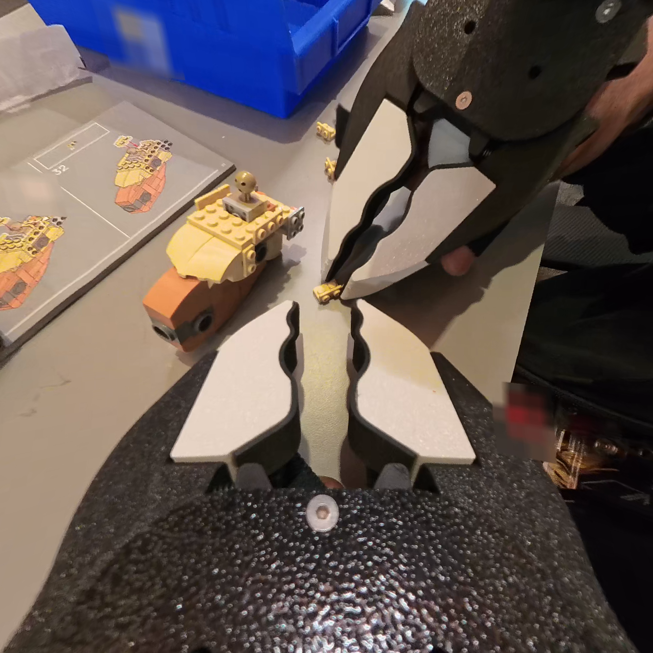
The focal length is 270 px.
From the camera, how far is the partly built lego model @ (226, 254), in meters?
0.127 m
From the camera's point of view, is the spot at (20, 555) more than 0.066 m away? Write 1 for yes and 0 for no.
1
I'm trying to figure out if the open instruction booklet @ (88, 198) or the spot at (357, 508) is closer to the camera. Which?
The spot at (357, 508)
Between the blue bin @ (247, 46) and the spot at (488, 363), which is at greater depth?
The blue bin @ (247, 46)
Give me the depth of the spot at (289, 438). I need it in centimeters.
7.2 cm
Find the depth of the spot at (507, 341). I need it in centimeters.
16.9 cm
